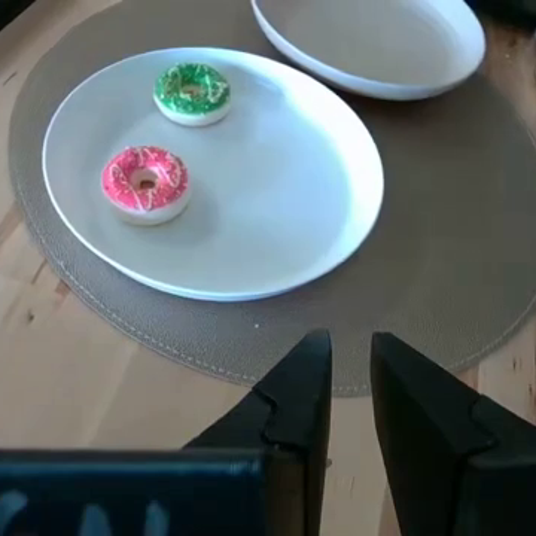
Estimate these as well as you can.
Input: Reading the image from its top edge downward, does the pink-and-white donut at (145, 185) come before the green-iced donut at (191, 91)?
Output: no
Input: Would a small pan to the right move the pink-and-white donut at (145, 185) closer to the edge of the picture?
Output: yes
